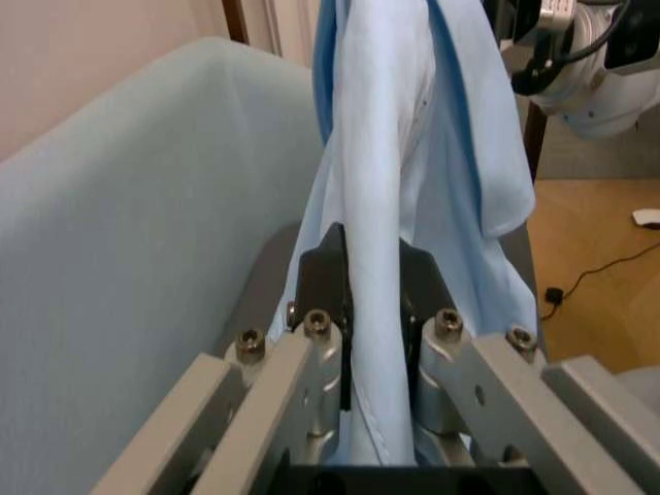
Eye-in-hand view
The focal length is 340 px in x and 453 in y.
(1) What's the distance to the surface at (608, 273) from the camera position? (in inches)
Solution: around 44.3 inches
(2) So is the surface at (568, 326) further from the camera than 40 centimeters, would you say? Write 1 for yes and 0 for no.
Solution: 1
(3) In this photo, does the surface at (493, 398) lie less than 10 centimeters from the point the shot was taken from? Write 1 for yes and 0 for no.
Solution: 1
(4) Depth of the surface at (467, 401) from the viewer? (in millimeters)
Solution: around 82 millimeters
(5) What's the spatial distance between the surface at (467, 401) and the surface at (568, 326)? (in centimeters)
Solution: around 120.7 centimeters
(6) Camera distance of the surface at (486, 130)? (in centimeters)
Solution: around 16.4 centimeters
